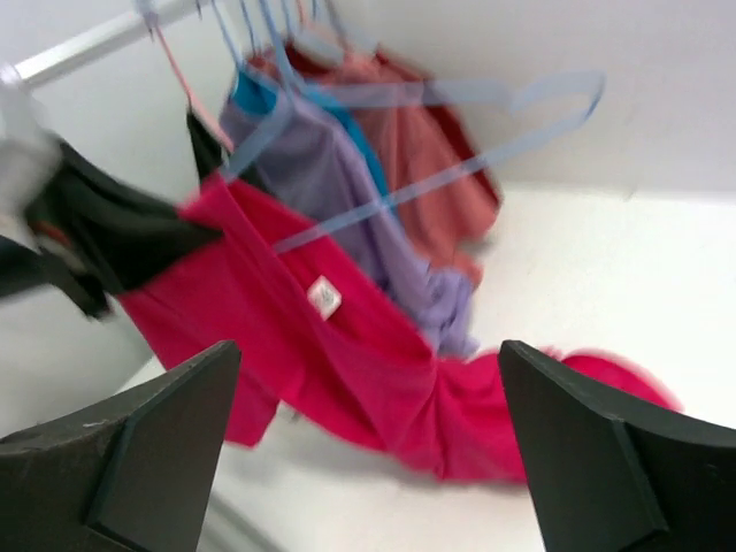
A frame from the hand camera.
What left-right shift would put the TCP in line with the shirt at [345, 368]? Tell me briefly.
Taken left-right from the claw, the shirt at [345, 368] is located 0.021 m to the left.
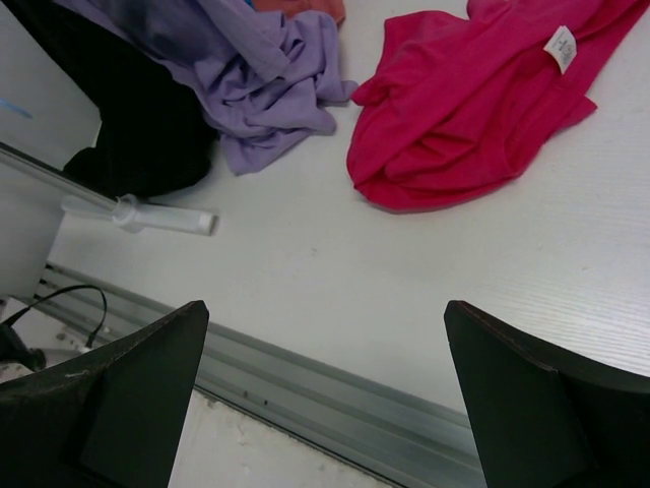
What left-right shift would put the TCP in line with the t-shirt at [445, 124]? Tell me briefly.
Taken left-right from the claw, the t-shirt at [445, 124] is located 0.112 m to the right.
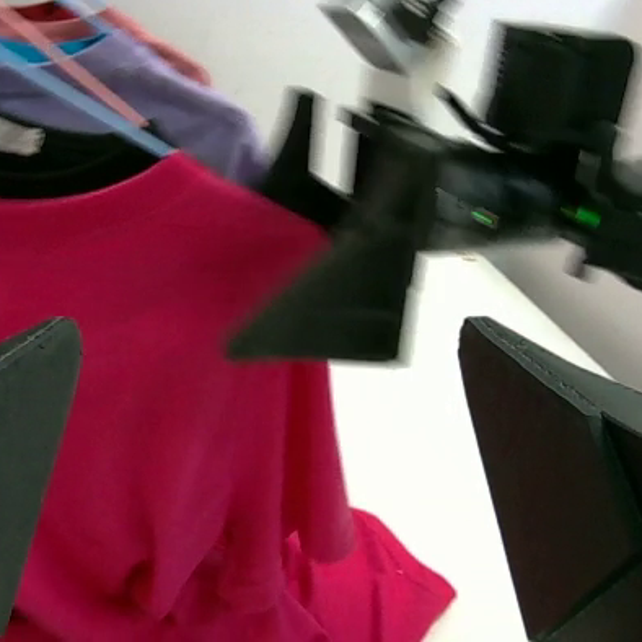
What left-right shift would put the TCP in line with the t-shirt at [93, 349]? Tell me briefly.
Taken left-right from the claw, the t-shirt at [93, 349] is located 0.090 m to the left.
